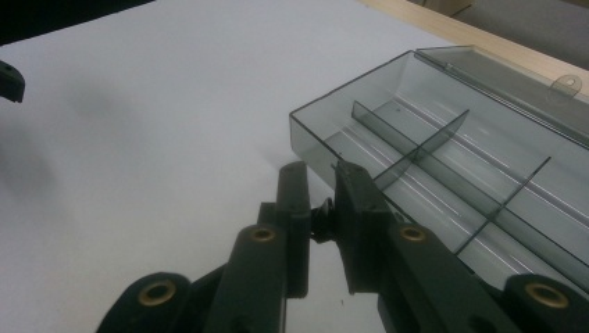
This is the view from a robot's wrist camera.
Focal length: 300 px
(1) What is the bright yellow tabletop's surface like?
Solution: It's white, not yellow, and looks smooth.
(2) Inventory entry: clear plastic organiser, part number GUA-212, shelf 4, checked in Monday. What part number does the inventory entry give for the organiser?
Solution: The part number given is GUA-212.
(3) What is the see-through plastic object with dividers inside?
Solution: A compartment box
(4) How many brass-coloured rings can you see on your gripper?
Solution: Four
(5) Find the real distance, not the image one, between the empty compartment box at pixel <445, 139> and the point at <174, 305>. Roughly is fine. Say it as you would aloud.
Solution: twenty-two centimetres
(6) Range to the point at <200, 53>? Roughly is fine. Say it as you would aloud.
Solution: thirty-one centimetres
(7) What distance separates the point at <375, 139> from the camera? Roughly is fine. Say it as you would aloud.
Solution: twenty-three centimetres
